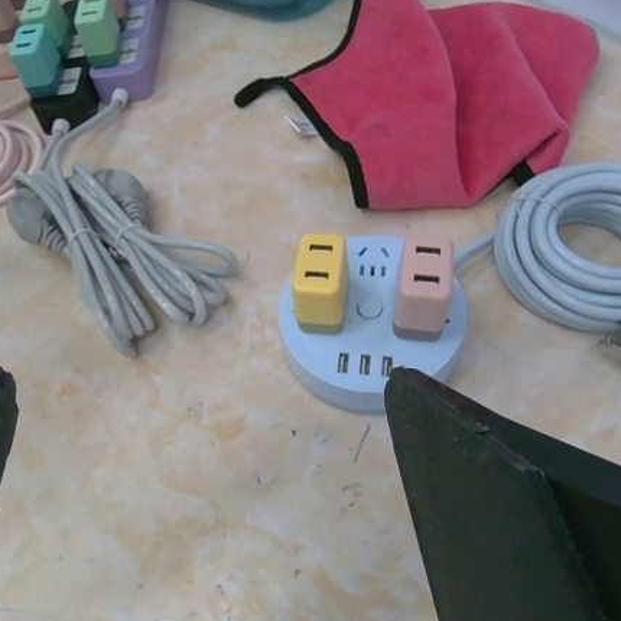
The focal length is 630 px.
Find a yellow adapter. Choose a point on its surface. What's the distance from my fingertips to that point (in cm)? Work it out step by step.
Where the fingertips would meet: pixel (204, 382), depth ~ 14.9 cm
Yellow adapter: pixel (321, 269), depth ~ 33.3 cm
Forward = object depth - fingertip depth = 33.3 - 14.9 = 18.4 cm
Right of the fingertips ~ 5.7 cm
Down from the fingertips ~ -3.5 cm
Total distance = sqrt(forward**2 + right**2 + down**2) = sqrt(18.4**2 + 5.7**2 + (-3.5)**2) = 19.6 cm
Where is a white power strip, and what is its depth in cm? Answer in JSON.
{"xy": [341, 363], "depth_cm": 35.3}
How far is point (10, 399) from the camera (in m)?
0.147
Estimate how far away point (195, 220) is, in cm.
46.9
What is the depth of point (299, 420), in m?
0.369
